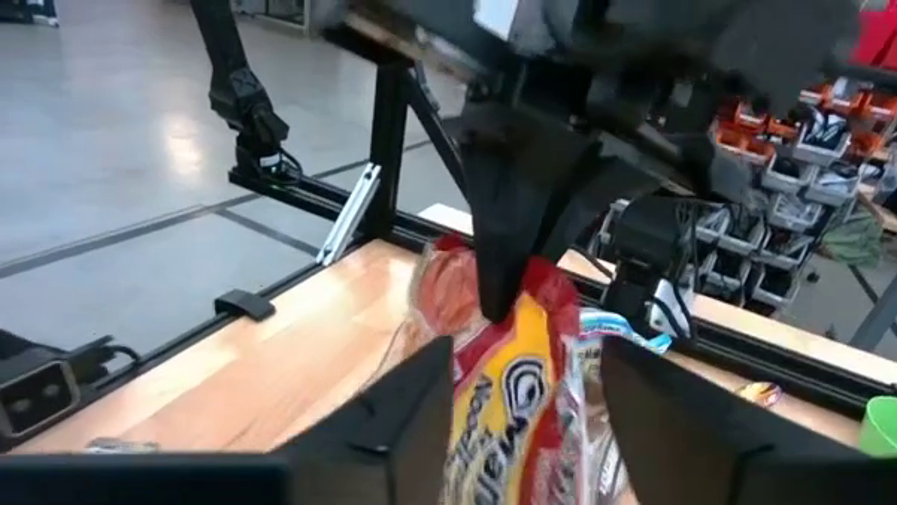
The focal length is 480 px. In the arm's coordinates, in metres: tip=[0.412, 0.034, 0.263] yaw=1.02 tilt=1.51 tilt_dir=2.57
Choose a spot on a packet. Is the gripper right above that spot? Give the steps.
Packet: pixel (515, 404)
Where the gripper would land: (485, 490)
Gap right in the image ~ 0.005 m
Gap up in the image ~ 0.016 m
Image right, in the arm's axes = (cos(yaw), sin(yaw)) = (cos(1.02), sin(1.02)) = (0.523, 0.852)
Image up, in the arm's axes = (-sin(yaw), cos(yaw)) = (-0.852, 0.523)
Move = gap right * image right + gap up * image up = 0.005 * (0.523, 0.852) + 0.016 * (-0.852, 0.523) = (-0.011, 0.013) m
Target = tip + move = (0.412, 0.034) + (-0.011, 0.013) = (0.401, 0.047) m
Distance to move = sqrt((-0.011)**2 + 0.013**2) = 0.017 m
Lined up (within 0.02 m)? 0.017 < 0.02, so yes
